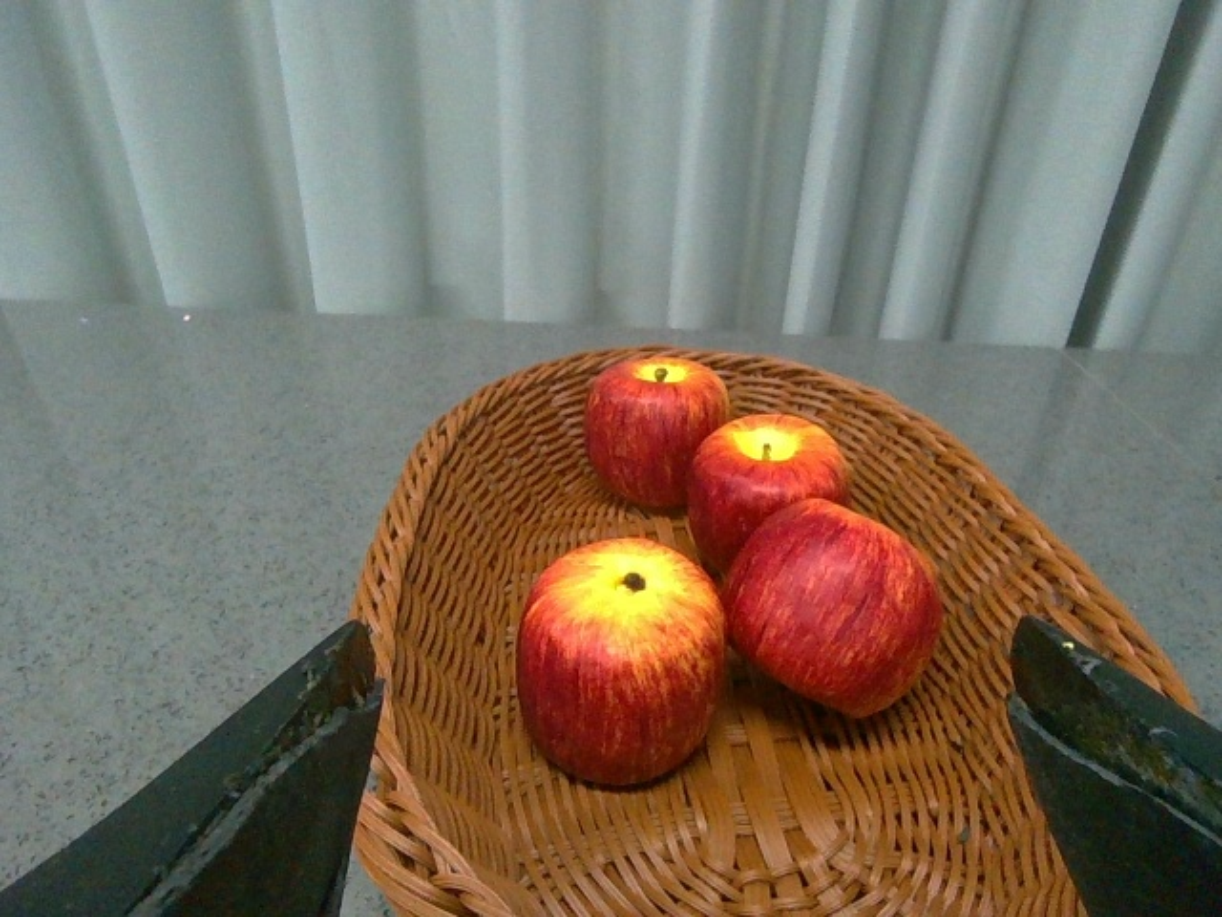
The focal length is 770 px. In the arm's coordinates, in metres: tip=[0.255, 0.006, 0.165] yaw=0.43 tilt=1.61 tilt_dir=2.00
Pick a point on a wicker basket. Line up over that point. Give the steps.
Wicker basket: at (808, 810)
Spot straight below the gripper: below the picture
Offset right in the picture ≈ 0.056 m
Offset up in the picture ≈ 0.078 m
Picture right, in the arm's axes = (cos(yaw), sin(yaw)) = (cos(0.43), sin(0.43)) = (0.909, 0.417)
Picture up, in the arm's axes = (-sin(yaw), cos(yaw)) = (-0.417, 0.909)
Move = offset right × picture right + offset up × picture up = 0.056 × (0.909, 0.417) + 0.078 × (-0.417, 0.909) = (0.018, 0.094) m
Target = tip + move = (0.255, 0.006) + (0.018, 0.094) = (0.273, 0.100) m
Length of the move = √(0.018² + 0.094²) = 0.096 m
Already lined up (within 0.02 m)? 0.096 ≥ 0.02, so no
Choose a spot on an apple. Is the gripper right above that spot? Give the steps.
Apple: at (621, 635)
Spot straight below the gripper: below the picture
Offset right in the picture ≈ -0.004 m
Offset up in the picture ≈ 0.091 m
Picture right, in the arm's axes = (cos(yaw), sin(yaw)) = (cos(0.43), sin(0.43)) = (0.909, 0.417)
Picture up, in the arm's axes = (-sin(yaw), cos(yaw)) = (-0.417, 0.909)
Move = offset right × picture right + offset up × picture up = -0.004 × (0.909, 0.417) + 0.091 × (-0.417, 0.909) = (-0.042, 0.081) m
Target = tip + move = (0.255, 0.006) + (-0.042, 0.081) = (0.213, 0.087) m
Length of the move = √((-0.042)² + 0.081²) = 0.091 m
Lined up (within 0.02 m)? 0.091 ≥ 0.02, so no
